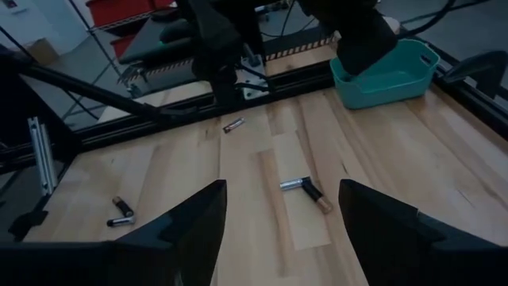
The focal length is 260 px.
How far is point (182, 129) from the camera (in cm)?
52.8
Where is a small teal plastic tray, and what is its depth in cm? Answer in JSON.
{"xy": [369, 92], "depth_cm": 40.6}
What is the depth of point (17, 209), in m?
0.47
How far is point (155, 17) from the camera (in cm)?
100.1
